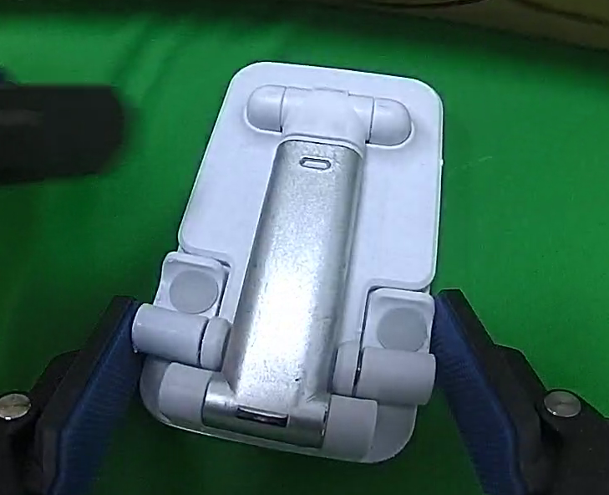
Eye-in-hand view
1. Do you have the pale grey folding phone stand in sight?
yep
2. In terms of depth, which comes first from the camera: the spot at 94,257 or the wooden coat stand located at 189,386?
no wooden coat stand visible
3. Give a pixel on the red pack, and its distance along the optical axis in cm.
no red pack visible
